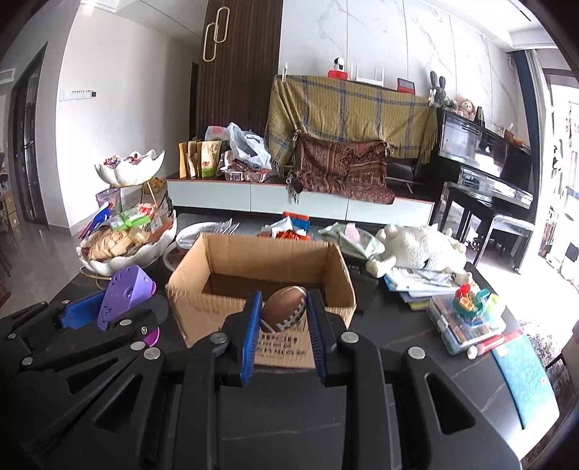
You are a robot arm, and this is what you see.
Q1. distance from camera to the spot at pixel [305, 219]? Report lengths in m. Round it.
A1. 0.56m

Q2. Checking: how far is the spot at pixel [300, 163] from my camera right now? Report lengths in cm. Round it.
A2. 154cm

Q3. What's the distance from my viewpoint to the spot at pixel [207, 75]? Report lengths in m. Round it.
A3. 1.44m

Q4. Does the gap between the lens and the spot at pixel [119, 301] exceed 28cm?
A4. no

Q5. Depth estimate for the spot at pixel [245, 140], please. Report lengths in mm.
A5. 1456mm

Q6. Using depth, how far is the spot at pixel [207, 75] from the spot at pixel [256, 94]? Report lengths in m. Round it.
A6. 0.49m

